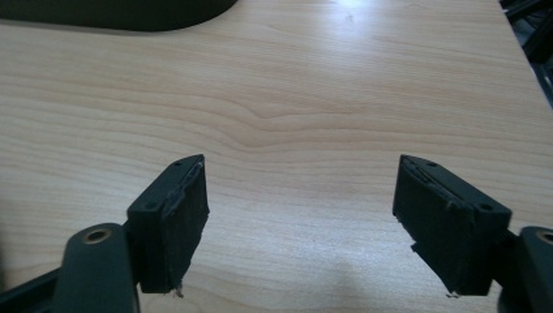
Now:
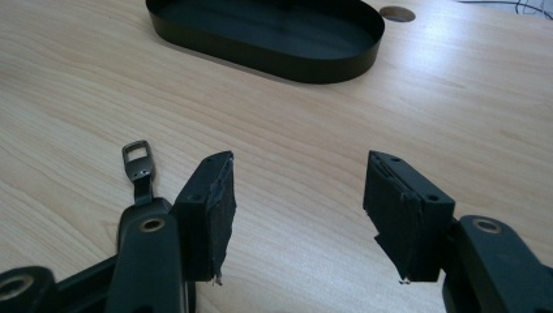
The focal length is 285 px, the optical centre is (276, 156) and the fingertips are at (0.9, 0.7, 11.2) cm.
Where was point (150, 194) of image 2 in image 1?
out of view
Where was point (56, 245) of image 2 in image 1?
out of view
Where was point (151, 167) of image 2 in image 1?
out of view
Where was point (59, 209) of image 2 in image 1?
out of view
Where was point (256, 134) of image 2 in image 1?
[99, 96]
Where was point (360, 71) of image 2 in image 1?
[225, 6]
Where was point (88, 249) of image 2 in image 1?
out of view
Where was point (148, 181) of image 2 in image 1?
out of view
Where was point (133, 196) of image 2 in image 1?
out of view
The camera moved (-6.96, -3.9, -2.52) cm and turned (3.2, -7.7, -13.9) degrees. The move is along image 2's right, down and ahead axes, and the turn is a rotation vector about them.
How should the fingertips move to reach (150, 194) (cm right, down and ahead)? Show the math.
In image 1: out of view, so can't triangulate
Depth by eye ≈ 19.6 cm
Right of the camera = (x − centre x) × depth ÷ focal length = (150 − 276) × 19.6 ÷ 285 = -8.7 cm
Down from the camera = (y − centre y) × depth ÷ focal length = (194 − 156) × 19.6 ÷ 285 = 2.6 cm
Offset = (right, down, depth) − fingertips = (-8.7, 2.6, 19.6) − (0.9, 0.7, 11.2) = (-9.6, 1.9, 8.4) cm
Between the fingers? no
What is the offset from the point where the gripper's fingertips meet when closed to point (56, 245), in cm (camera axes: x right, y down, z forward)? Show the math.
In image 1: out of view, so can't triangulate
Depth by eye ≈ 18.5 cm
Right of the camera ≈ -14.4 cm
Down from the camera ≈ 5.9 cm
Offset = (right, down, depth) − fingertips = (-14.4, 5.9, 18.5) − (0.9, 0.7, 11.2) = (-15.3, 5.2, 7.3) cm
Between the fingers? no
